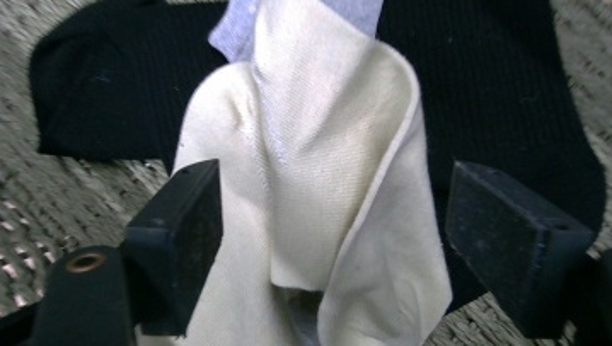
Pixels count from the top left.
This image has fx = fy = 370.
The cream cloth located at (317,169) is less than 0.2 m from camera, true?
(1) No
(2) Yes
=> 2
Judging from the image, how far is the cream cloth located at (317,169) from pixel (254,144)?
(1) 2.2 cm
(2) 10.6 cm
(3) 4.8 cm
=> 1
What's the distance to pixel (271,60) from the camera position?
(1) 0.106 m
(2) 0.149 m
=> 1
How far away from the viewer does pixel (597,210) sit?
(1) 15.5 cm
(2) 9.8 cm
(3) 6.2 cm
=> 1
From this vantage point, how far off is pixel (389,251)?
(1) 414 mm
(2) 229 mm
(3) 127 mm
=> 3
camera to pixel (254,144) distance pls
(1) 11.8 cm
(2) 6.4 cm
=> 1
